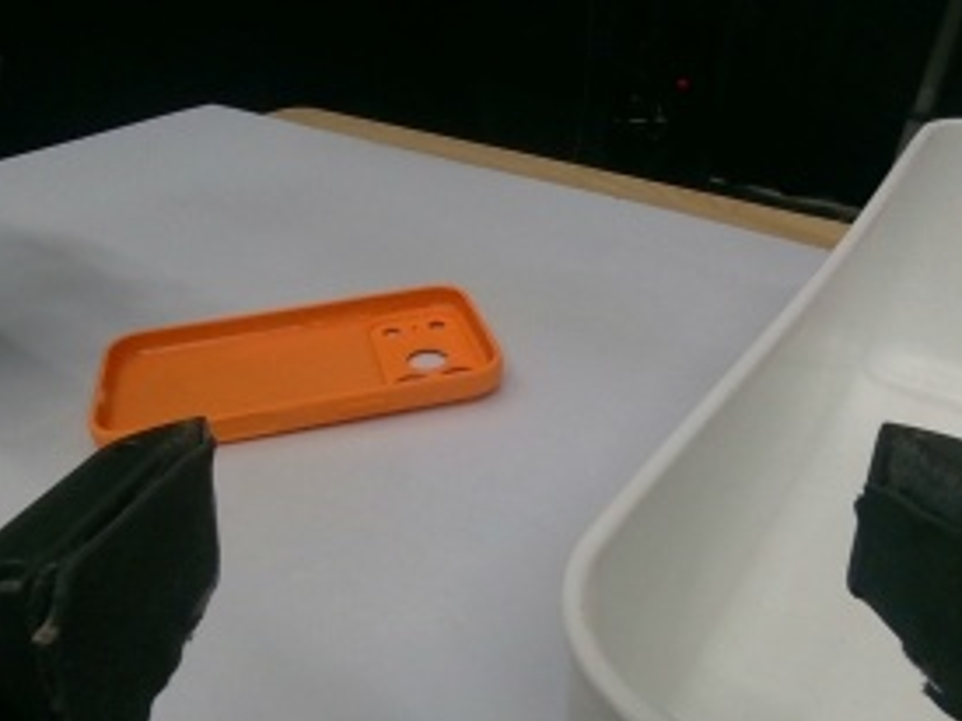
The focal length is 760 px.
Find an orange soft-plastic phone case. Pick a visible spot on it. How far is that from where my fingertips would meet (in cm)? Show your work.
Where the fingertips would meet: pixel (517, 462), depth ≈ 11.2 cm
Orange soft-plastic phone case: pixel (362, 358), depth ≈ 31.5 cm
Forward = object depth - fingertip depth = 31.5 - 11.2 = 20.3 cm
Right of the fingertips ≈ -4.8 cm
Down from the fingertips ≈ -3.1 cm
Total distance = √(forward² + right² + down²) = √(20.3² + (-4.8)² + (-3.1)²) = 21.1 cm
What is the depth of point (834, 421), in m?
0.27
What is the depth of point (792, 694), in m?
0.18
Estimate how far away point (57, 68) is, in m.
1.05
